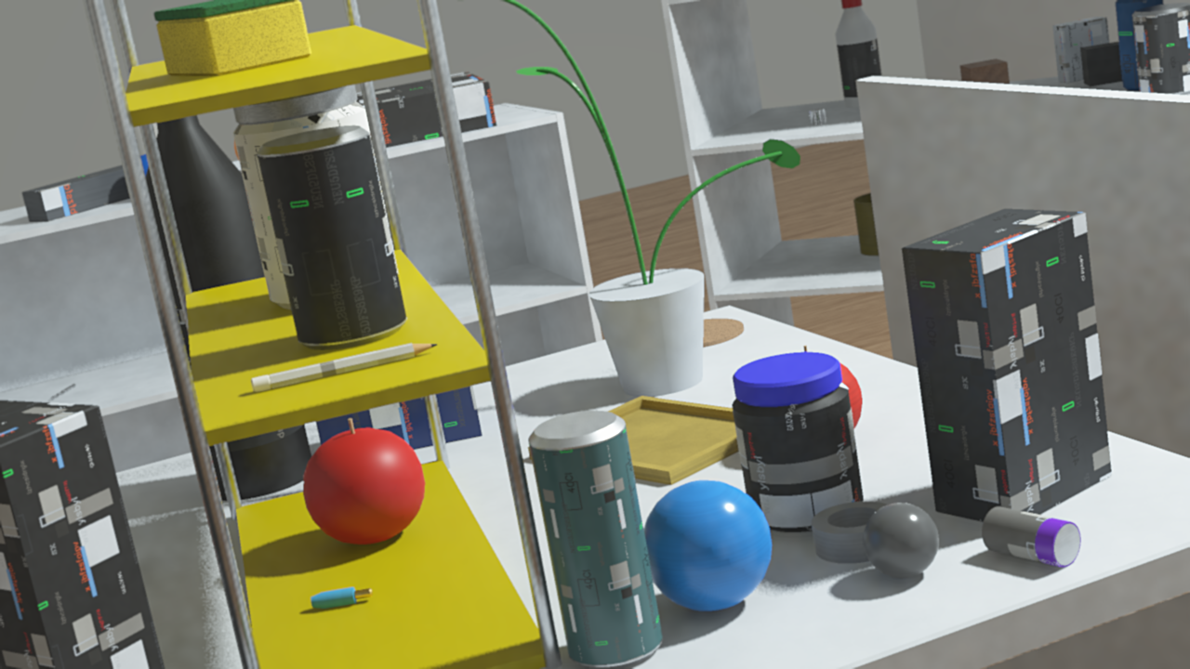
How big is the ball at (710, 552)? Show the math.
True size ≈ 7.2 cm
Opposite edges: (698, 481), (720, 609)
Apparent size = √((720 - 698)² + (609 - 481)²) = 130 px
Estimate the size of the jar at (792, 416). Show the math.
True size ≈ 11.3 cm
Opposite edges: (783, 354), (810, 530)
Apparent size = √((810 - 783)² + (530 - 354)²) = 178 px
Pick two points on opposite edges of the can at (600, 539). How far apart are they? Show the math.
True size ≈ 5.1 cm
Opposite edges: (549, 549), (643, 531)
Apparent size = √((643 - 549)² + (549 - 531)²) = 96 px
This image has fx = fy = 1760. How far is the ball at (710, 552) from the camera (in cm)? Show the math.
Depth = focal length · true size / apparent size = 1760 · 7.2 / 130 = 97.5 cm
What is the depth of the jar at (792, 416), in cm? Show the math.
Depth = focal length · true size / apparent size = 1760 · 11.3 / 178 = 111.7 cm
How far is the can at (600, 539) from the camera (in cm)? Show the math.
Depth = focal length · true size / apparent size = 1760 · 5.1 / 96 = 93.5 cm
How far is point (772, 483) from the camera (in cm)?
109.5
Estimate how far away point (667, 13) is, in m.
2.441
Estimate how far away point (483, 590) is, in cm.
107.8
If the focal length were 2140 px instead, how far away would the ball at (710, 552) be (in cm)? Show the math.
Depth = focal length · true size / apparent size = 2140 · 7.2 / 130 = 118.5 cm
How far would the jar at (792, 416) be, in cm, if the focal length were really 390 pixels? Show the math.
Depth = focal length · true size / apparent size = 390 · 11.3 / 178 = 24.8 cm
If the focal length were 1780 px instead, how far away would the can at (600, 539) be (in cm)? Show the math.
Depth = focal length · true size / apparent size = 1780 · 5.1 / 96 = 94.6 cm
